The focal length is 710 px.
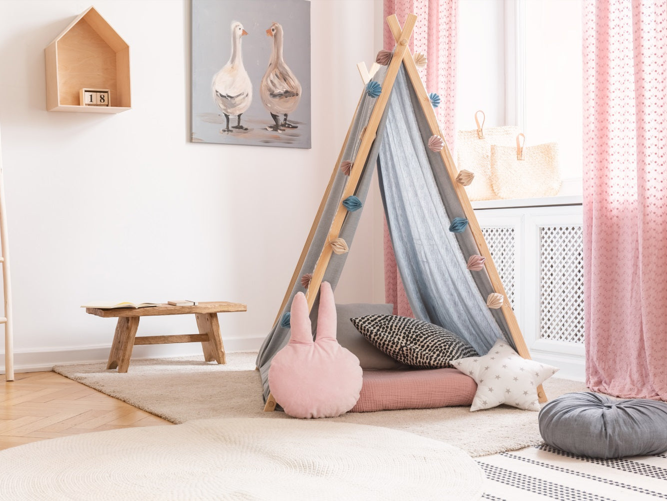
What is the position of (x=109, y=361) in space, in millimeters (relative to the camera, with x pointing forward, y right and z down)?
(3229, -1022, 509)

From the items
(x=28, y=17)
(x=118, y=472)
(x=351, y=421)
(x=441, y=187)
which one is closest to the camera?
(x=118, y=472)

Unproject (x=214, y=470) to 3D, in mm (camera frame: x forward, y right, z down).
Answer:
(1656, -279, 513)

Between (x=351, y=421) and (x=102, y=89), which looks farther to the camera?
(x=102, y=89)

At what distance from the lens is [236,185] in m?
3.83

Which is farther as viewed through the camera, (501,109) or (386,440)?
(501,109)

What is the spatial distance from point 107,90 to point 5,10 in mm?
563

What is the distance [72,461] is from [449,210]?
1.51m

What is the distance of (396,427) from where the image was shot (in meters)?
2.11

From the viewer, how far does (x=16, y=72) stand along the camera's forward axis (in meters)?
3.28

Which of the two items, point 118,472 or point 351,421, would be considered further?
point 351,421

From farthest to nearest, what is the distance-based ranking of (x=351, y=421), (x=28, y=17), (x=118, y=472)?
(x=28, y=17)
(x=351, y=421)
(x=118, y=472)

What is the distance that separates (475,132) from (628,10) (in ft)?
3.10

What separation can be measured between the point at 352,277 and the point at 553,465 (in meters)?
2.52

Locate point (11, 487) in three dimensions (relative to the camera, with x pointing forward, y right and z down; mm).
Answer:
(1533, -699, 514)

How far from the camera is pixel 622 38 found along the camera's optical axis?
2755mm

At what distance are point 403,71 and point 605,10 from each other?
88 centimetres

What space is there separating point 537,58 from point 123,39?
209cm

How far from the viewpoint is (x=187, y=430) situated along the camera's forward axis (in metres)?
2.04

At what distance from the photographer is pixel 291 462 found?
1706 millimetres

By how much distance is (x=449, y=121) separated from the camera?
3553 mm

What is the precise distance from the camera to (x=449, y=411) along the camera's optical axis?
7.73 feet

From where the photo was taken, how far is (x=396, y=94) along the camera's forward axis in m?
2.66
